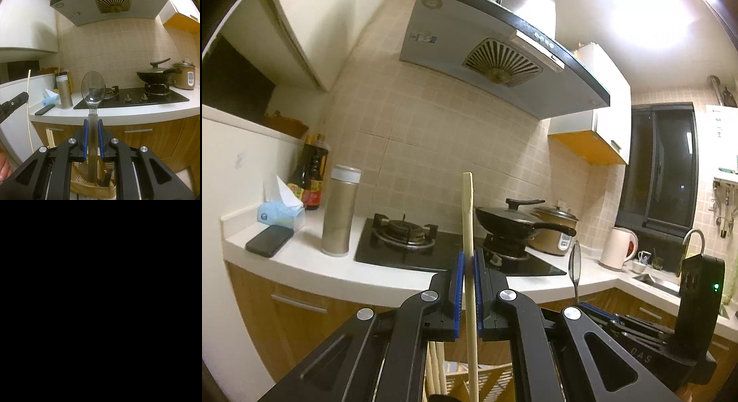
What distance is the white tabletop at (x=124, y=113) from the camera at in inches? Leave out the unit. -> 16.0
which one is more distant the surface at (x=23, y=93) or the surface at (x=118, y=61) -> surface at (x=118, y=61)
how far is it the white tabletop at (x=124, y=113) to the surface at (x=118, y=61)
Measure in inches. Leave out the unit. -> 25.0
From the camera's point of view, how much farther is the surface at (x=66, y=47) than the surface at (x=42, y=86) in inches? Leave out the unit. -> 8.2
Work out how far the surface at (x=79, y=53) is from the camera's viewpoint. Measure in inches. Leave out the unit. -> 35.6
